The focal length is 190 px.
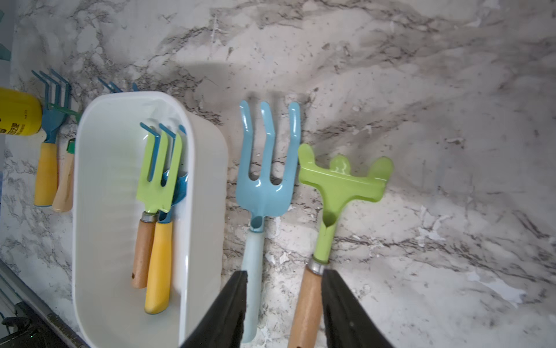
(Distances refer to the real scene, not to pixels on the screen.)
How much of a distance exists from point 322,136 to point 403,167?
0.069 metres

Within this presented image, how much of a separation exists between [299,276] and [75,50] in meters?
0.455

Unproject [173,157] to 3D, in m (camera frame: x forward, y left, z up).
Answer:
(0.225, 0.122, 0.017)

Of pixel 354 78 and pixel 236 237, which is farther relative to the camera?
pixel 236 237

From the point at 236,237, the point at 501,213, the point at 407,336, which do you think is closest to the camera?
the point at 501,213

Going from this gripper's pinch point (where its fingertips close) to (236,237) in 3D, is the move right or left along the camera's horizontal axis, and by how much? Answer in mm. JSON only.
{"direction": "left", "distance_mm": 48}

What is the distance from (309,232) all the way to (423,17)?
7.34 inches

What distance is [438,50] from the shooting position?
5.76 inches

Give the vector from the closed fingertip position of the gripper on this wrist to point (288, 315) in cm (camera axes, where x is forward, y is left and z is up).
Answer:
(10.0, -0.9, -8.2)

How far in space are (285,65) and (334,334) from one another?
7.56 inches

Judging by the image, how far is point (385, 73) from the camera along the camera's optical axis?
158 millimetres

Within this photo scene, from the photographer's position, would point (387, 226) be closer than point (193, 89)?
Yes

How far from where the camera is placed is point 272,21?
0.627 ft

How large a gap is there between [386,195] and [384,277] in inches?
2.50

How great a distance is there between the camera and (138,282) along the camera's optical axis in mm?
235

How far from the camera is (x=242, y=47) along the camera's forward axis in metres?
0.204

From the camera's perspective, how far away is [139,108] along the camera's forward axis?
20.4 cm

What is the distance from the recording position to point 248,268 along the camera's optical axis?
18.8cm

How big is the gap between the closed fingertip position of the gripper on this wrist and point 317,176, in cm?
9.4

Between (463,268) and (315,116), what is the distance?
6.22 inches

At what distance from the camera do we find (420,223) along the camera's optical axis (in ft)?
0.501

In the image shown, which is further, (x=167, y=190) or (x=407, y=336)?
(x=167, y=190)

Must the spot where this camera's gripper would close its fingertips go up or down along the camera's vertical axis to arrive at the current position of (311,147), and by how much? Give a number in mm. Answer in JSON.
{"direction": "up", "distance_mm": 73}

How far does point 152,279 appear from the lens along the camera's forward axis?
222 millimetres

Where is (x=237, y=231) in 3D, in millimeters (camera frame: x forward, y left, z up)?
(214, 46, -60)

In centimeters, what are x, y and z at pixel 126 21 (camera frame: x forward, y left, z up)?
(26.5, 20.8, 19.2)

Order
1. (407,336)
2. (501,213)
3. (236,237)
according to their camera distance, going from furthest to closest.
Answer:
1. (236,237)
2. (407,336)
3. (501,213)
